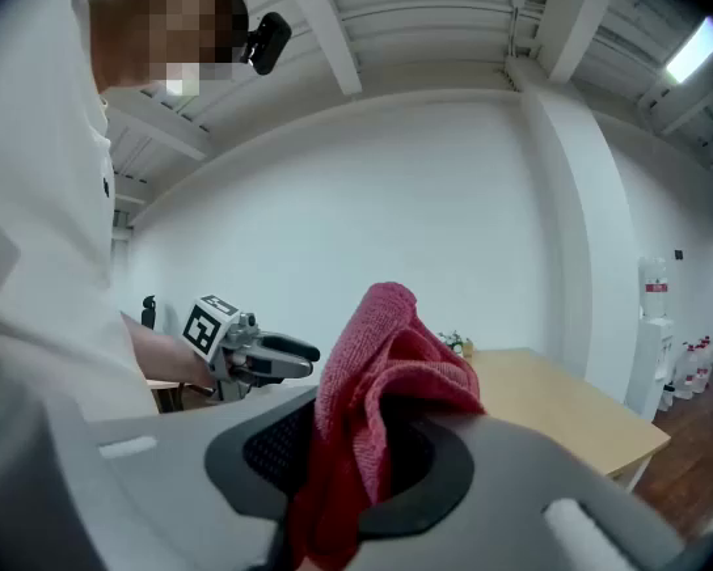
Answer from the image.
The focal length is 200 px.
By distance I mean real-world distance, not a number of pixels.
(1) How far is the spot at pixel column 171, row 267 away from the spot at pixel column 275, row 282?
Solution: 1.72 meters
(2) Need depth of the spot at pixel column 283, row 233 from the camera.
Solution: 1.45 meters
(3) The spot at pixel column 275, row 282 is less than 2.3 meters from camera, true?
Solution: yes
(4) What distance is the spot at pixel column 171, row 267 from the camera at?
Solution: 1.87 meters
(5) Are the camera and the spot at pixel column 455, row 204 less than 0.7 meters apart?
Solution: no
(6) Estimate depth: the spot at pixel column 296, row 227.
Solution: 1.42 meters
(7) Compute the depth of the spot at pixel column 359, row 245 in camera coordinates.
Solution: 1.30 meters
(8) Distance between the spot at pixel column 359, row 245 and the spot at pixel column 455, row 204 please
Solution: 0.67 meters
